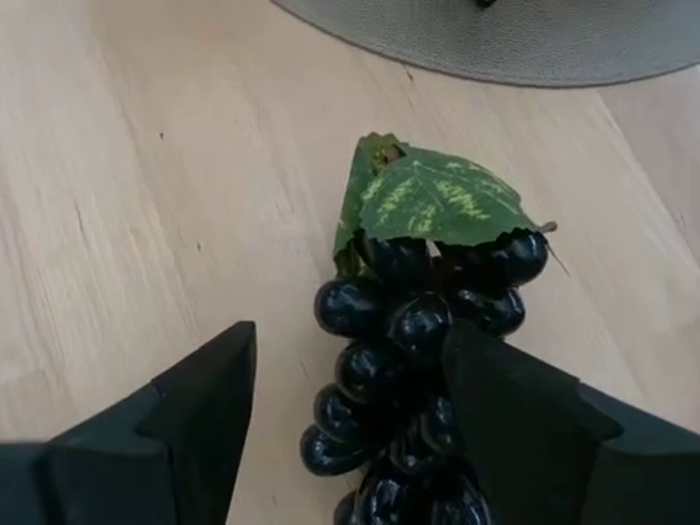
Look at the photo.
- So how far away from us is the spot at pixel [95, 79] in this picture?
A: 43.6 cm B: 18.1 cm C: 28.1 cm D: 11.7 cm
- B: 18.1 cm
- What's nearer the camera in this picture, the spot at pixel [10, 484] or the spot at pixel [556, 70]?
A: the spot at pixel [556, 70] B: the spot at pixel [10, 484]
- B: the spot at pixel [10, 484]
- Next, the distance between the spot at pixel [575, 476] and the spot at pixel [481, 505].
A: 12.1 cm B: 6.2 cm
- B: 6.2 cm
- If you stretched a string from the spot at pixel [253, 328] straight to the spot at pixel [10, 484], how long would it be?
A: 6.9 cm B: 3.5 cm C: 27.0 cm D: 13.6 cm
- A: 6.9 cm
- From where the camera stands, is the spot at pixel [575, 476] or the spot at pixel [253, 328] closer?
A: the spot at pixel [253, 328] B: the spot at pixel [575, 476]
- B: the spot at pixel [575, 476]
- Which is farther away in this picture, the spot at pixel [481, 505] or the spot at pixel [177, 113]?
A: the spot at pixel [481, 505] B: the spot at pixel [177, 113]
- B: the spot at pixel [177, 113]
- Not the pixel distance, the real one: how far is the spot at pixel [556, 70] from the spot at pixel [95, 79]?
A: 19.2 cm B: 11.4 cm C: 32.4 cm D: 6.8 cm
- A: 19.2 cm
